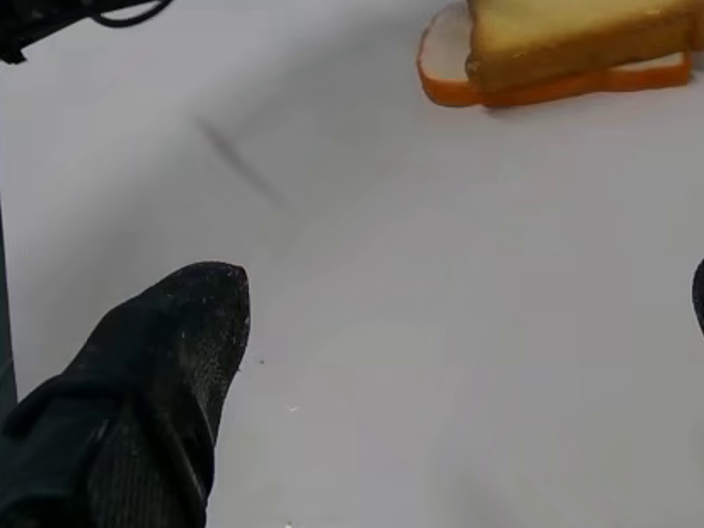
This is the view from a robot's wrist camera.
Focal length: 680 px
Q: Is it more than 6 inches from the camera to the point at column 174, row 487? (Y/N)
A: N
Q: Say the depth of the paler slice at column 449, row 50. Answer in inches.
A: 13.8 inches
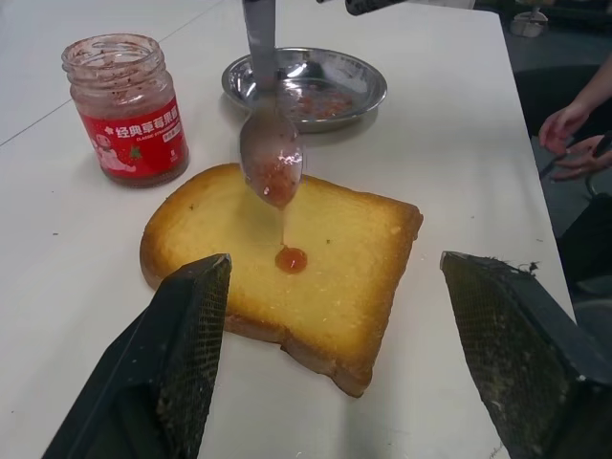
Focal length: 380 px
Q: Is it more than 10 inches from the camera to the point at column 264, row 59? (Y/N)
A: N
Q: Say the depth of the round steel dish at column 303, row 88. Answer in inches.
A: 13.6 inches
